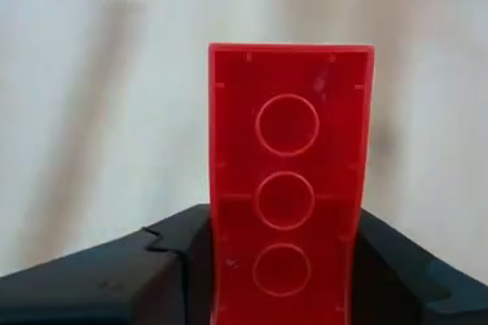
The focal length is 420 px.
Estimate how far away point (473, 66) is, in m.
0.231
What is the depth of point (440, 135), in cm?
22.3
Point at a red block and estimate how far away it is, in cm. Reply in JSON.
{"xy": [289, 89], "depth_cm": 8.4}
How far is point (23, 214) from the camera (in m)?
0.264
